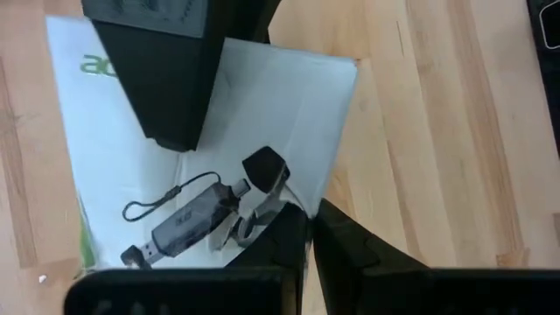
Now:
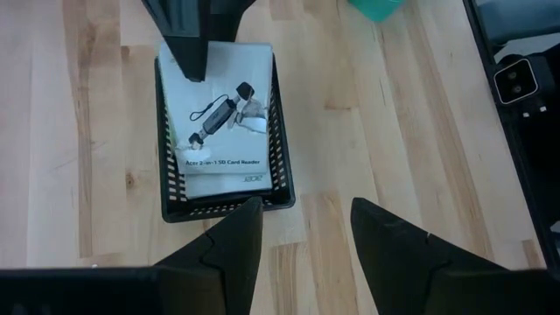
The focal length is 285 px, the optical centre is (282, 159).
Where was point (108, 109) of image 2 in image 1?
[34, 69]
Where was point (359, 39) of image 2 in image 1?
out of view
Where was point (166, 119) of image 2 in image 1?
moved
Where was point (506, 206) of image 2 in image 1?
[538, 176]
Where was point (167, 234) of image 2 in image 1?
hidden
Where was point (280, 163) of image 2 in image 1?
hidden
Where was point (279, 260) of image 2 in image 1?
hidden
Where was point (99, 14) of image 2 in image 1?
out of view
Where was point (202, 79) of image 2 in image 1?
moved
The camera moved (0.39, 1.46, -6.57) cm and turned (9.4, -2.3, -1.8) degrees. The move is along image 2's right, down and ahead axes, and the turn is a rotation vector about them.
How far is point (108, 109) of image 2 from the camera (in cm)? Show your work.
Same point in image 1: (34, 69)
Lens distortion: small
With the camera's turn undone = (34, 69) rotated by (-9.4, 2.3, 1.8) degrees = (64, 113)
Disparity in x = 64 - 108 = -44 px
Pixels from centre = 64 - 282 = -218 px
Depth = (focal length · move right - pixels from centre · move ahead) / disparity = (285 · 0.39 - (-218) · (-6.57)) / (-44) = (111.15 - 1432.26) / (-44) = -1321.11 / (-44) = 30.0 cm
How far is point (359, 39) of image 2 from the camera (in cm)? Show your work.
Same point in image 1: out of view, so can't triangulate
Depth by eye ≈ 35.4 cm
